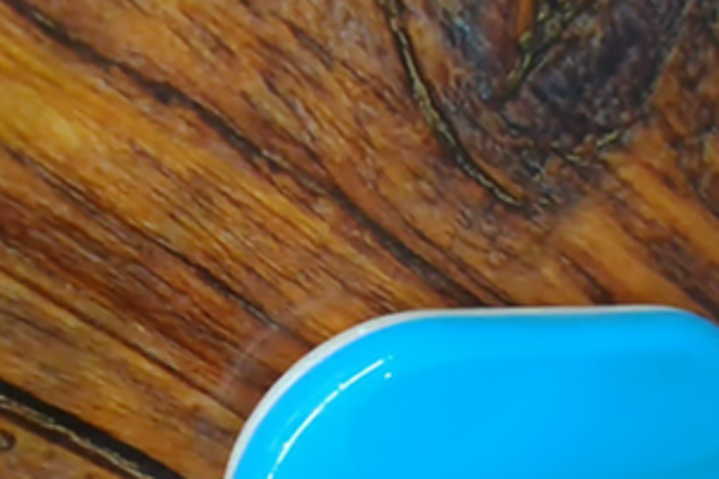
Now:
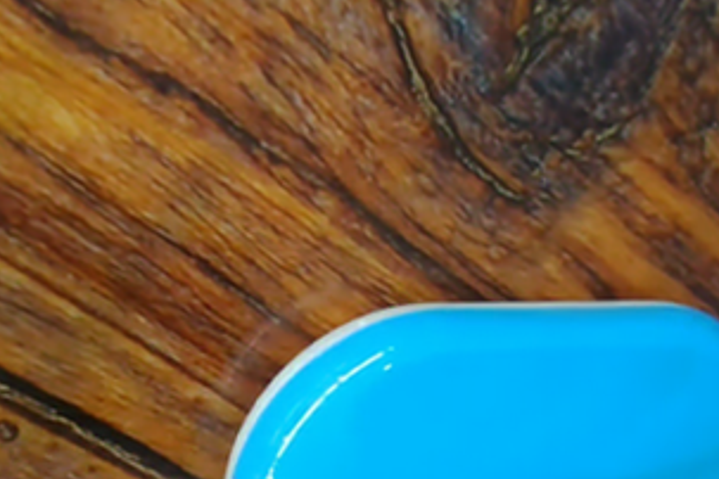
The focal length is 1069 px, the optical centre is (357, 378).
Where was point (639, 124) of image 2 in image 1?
[639, 129]
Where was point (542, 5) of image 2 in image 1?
[545, 12]
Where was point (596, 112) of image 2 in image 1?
[597, 118]
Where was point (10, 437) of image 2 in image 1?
[7, 446]
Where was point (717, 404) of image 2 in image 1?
[712, 408]
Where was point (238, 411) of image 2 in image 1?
[236, 418]
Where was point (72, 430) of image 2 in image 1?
[70, 438]
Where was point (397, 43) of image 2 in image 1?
[399, 51]
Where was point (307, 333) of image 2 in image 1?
[305, 339]
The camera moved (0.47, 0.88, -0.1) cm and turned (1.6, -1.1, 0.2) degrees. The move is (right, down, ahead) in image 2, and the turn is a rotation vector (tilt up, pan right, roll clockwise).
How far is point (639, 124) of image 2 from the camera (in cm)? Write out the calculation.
Same point in image 1: (639, 129)
Lens distortion: small
Without the rotation = (639, 129) rotated by (-1.6, 1.1, -0.2) degrees = (658, 158)
Disparity in y = 158 - 124 = 34 px
Pixels from centre = 158 - 378 = -220 px
Depth = (focal length × move down - pixels from centre × move ahead) / disparity = (1069 × 0.88 - (-220) × (-0.1)) / 34 = (940.72 - 22) / 34 = 918.72 / 34 = 27.0 cm
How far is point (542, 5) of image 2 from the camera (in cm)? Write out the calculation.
Same point in image 1: (545, 12)
Lens distortion: small
Without the rotation = (545, 12) rotated by (-1.6, 1.1, -0.2) degrees = (563, 43)
Disparity in y = 43 - 5 = 38 px
Pixels from centre = 43 - 378 = -335 px
Depth = (focal length × move down - pixels from centre × move ahead) / disparity = (1069 × 0.88 - (-335) × (-0.1)) / 38 = (940.72 - 33.5) / 38 = 907.22 / 38 = 23.9 cm
